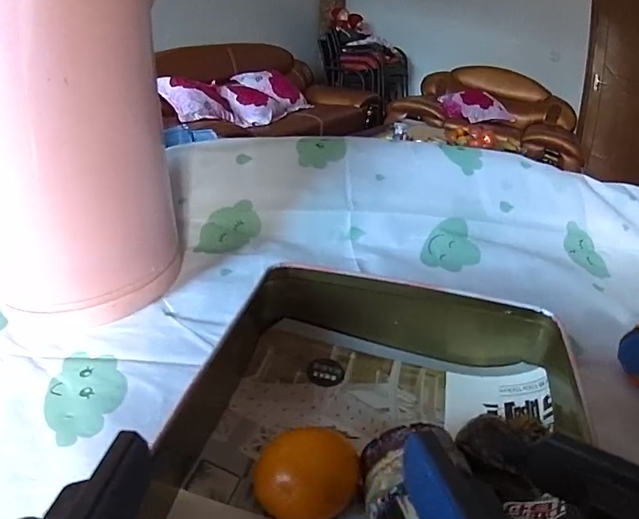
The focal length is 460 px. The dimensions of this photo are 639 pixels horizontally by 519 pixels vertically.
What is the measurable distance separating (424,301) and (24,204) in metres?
0.217

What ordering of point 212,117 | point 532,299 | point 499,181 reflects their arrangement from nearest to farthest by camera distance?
point 532,299 → point 499,181 → point 212,117

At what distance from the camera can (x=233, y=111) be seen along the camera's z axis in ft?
8.057

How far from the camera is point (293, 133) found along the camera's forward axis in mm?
2515

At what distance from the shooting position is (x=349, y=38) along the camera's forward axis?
12.485 ft

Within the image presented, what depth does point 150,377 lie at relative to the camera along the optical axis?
0.694 ft

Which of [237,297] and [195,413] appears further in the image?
[237,297]

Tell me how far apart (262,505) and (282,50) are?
12.433 feet

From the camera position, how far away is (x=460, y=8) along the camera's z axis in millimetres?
3659

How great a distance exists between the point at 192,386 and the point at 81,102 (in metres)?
0.159

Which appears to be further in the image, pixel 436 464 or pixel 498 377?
pixel 498 377

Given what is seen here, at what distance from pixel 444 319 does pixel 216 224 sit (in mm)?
206

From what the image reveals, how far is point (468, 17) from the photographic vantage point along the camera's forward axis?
12.000 feet

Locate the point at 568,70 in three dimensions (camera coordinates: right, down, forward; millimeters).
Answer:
(2251, -1759, 3434)

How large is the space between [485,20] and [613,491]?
444.3 centimetres

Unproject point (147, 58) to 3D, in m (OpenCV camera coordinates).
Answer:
(-0.097, -0.121, 0.238)

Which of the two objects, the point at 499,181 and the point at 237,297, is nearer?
the point at 237,297

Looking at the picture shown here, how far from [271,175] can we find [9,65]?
23.2 centimetres

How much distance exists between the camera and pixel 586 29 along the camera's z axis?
10.510 ft

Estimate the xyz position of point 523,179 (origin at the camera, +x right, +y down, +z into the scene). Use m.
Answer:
(0.195, -0.081, 0.404)

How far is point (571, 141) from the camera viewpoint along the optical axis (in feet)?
9.879

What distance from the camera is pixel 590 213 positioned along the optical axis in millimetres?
396

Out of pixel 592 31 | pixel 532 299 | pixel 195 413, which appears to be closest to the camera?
pixel 195 413
